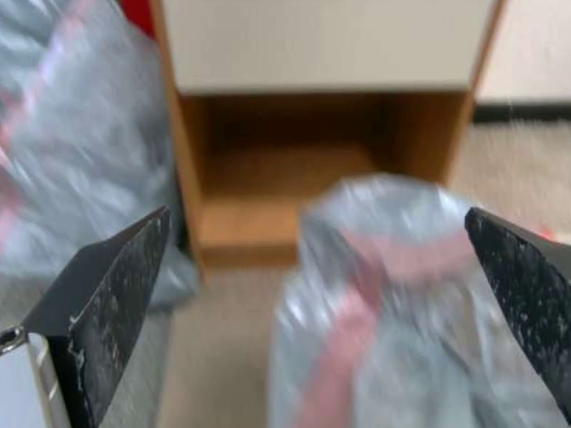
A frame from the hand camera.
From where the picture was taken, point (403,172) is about 66.2 cm away.
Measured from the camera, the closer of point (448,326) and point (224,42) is point (448,326).
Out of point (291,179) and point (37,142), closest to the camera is point (37,142).
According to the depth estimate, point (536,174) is 80.4 cm from the camera.
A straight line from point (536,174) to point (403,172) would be 38.0 cm long.
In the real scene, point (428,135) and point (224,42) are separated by 34.7 cm, point to point.
